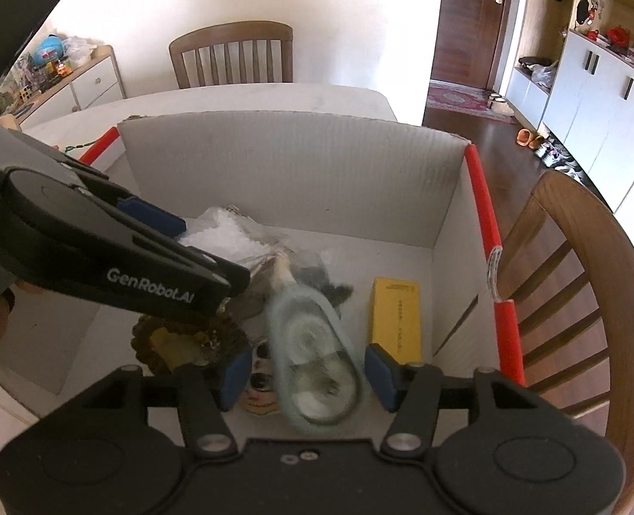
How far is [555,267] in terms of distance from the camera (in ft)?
1.233

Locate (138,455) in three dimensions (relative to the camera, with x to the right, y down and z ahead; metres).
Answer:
(-0.034, 0.037, 0.045)

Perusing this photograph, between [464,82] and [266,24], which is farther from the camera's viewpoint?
[464,82]

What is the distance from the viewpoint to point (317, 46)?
3.336 ft

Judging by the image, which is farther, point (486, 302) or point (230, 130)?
point (230, 130)

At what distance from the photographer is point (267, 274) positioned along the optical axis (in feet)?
0.600

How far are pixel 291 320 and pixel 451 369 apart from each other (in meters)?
0.093

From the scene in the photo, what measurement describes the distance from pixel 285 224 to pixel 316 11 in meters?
1.057

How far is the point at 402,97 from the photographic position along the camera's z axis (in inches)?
45.73

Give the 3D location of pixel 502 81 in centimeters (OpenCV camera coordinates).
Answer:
(164.3, -158.2, 218.6)

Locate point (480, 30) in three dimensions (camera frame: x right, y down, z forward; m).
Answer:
(1.411, -1.981, 1.996)

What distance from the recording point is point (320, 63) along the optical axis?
3.516 feet

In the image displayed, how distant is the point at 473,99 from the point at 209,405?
2.955 metres

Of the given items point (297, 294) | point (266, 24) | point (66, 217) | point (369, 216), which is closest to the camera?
point (66, 217)

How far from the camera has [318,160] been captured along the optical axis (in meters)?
0.224

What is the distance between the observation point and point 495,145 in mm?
1862

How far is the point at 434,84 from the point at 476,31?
67.6cm

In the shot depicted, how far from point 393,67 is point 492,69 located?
79.90 inches

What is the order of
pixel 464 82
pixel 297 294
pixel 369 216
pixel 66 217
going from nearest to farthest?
pixel 66 217, pixel 297 294, pixel 369 216, pixel 464 82

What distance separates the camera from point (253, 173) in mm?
243

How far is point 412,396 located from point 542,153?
2.413 metres

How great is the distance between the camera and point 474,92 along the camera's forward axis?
239.0 centimetres

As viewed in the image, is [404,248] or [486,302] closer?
[486,302]
